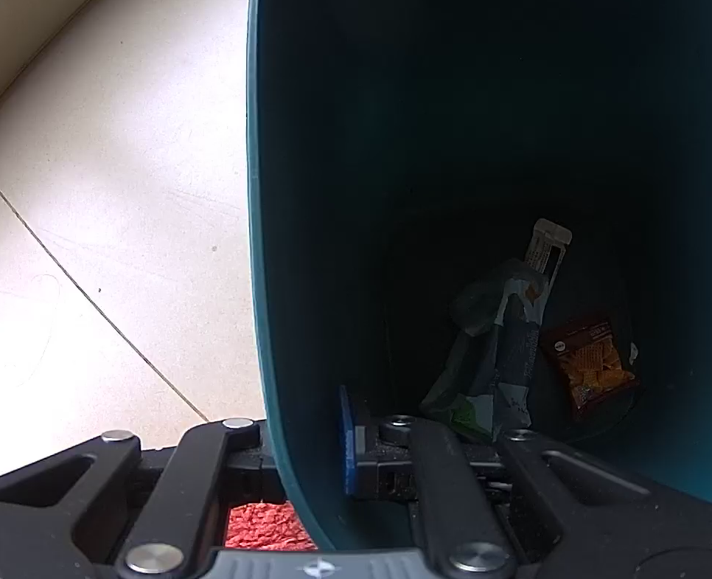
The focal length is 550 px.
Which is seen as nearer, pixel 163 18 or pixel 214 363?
pixel 214 363

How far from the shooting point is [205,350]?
0.379 m

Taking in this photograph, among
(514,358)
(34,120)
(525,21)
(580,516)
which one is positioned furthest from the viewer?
(34,120)

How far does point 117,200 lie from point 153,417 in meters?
0.178

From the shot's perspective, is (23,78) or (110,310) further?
(23,78)

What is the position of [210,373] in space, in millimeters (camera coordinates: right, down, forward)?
(-101, 59, 374)

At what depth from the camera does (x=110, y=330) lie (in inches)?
15.30

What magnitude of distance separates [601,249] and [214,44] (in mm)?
367

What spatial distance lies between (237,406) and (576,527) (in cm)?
32.1

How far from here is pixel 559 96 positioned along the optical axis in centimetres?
26.0

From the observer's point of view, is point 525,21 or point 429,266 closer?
point 525,21

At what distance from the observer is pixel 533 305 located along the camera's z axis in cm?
35.8

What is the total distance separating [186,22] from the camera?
0.460 m

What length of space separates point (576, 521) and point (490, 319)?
290 mm

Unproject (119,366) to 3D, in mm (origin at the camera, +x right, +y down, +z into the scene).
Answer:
(-174, 60, 381)

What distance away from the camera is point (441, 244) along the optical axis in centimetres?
37.6

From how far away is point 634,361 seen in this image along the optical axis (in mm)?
359

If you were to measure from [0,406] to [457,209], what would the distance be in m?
0.391

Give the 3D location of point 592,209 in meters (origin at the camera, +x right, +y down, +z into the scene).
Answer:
(0.172, -0.055, 0.373)

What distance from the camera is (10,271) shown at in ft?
1.344

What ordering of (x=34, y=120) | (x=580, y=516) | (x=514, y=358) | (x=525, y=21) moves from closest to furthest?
(x=580, y=516)
(x=525, y=21)
(x=514, y=358)
(x=34, y=120)

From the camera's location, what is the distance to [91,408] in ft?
1.227

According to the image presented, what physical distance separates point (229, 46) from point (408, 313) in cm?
28.2
